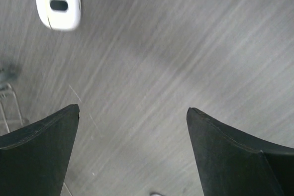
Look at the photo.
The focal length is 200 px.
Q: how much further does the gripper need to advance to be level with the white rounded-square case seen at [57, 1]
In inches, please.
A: 4.1 inches.
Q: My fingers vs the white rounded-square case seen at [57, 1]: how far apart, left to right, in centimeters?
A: 7.5 centimeters left.
